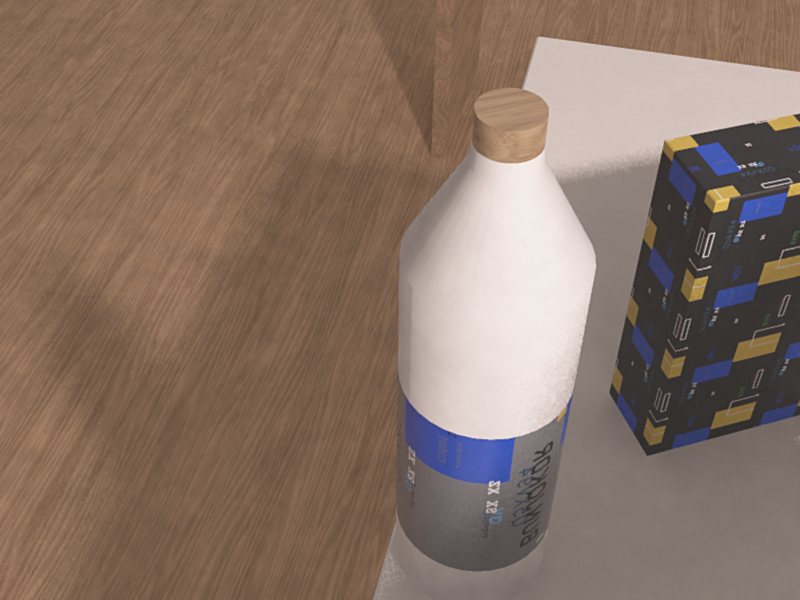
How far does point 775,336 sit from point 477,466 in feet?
0.759

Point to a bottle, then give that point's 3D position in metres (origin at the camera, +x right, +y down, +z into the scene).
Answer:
(487, 359), at (0.038, 0.026, 0.484)

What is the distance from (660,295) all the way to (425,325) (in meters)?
0.208

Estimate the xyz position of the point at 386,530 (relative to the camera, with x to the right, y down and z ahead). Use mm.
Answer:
(-21, 366, 1761)

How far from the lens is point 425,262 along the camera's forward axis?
18.80 inches

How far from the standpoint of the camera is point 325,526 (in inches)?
69.50

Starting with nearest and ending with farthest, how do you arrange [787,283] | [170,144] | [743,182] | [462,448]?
[462,448] → [743,182] → [787,283] → [170,144]

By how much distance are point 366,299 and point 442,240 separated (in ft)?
5.460

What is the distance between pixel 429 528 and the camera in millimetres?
590

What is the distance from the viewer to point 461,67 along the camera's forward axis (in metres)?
2.434

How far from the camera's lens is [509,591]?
62.7 centimetres

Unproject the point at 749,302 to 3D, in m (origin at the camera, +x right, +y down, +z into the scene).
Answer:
(0.198, 0.001, 0.630)

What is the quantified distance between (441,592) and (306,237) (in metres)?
1.671

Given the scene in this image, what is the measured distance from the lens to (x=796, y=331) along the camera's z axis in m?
0.665

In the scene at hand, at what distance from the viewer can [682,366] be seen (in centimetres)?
65.2

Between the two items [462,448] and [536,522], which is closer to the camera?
[462,448]

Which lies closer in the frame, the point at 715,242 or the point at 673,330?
the point at 715,242

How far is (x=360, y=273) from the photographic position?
218.3cm
